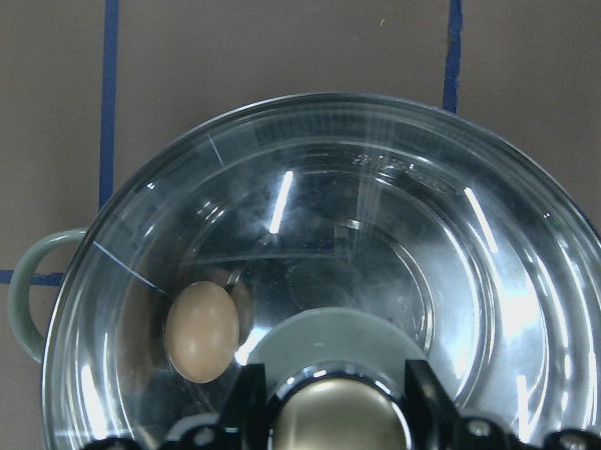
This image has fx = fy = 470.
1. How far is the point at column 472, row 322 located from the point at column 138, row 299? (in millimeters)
187 millimeters
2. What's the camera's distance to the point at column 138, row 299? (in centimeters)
23.6 centimeters.
